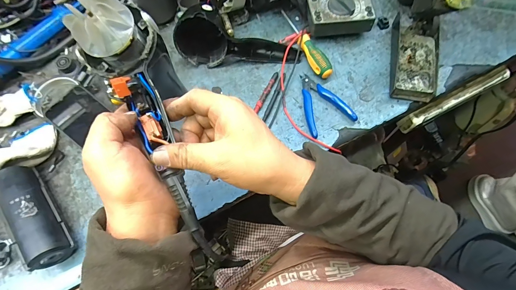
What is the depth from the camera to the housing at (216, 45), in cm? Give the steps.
Edge pixels: (184, 11), (282, 61)
True size across the view ≈ 19.1 cm
Apparent size = √((282 − 184)² + (61 − 11)²) = 110 px
Focal length ≈ 260 px
Distance = focal length × true size ÷ apparent size = 260 × 19.1 ÷ 110 = 45.1 cm
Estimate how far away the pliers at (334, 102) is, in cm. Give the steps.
Edge pixels: (300, 76), (357, 119)
True size across the view ≈ 12.1 cm
Apparent size = √((357 − 300)² + (119 − 76)²) = 71 px
Distance = focal length × true size ÷ apparent size = 260 × 12.1 ÷ 71 = 44.3 cm
